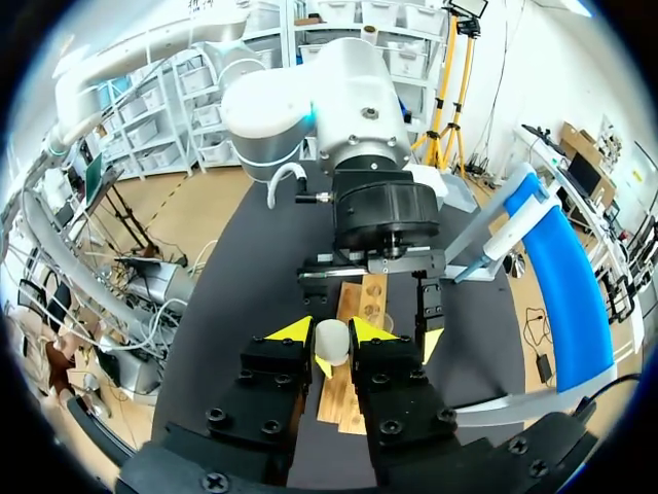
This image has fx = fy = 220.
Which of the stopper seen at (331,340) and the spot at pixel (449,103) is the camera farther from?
spot at pixel (449,103)
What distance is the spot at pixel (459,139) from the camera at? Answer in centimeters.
157.6
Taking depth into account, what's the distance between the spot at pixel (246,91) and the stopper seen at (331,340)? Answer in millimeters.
236
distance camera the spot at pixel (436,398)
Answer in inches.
2.4
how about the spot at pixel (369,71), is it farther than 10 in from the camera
no
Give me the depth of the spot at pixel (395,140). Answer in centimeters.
16.9
